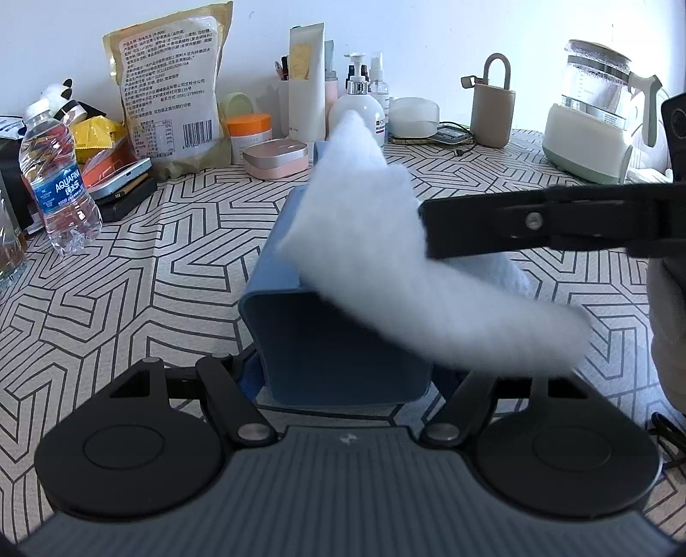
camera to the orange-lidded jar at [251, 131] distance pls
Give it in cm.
That's 37.0 centimetres.
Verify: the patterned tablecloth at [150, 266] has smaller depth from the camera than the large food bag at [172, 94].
Yes.
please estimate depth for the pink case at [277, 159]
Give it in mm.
337 millimetres, roughly.
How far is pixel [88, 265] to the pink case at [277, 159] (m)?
Around 0.228 metres, point to point.
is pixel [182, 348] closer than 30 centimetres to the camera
Yes.
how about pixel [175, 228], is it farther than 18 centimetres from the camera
Yes.
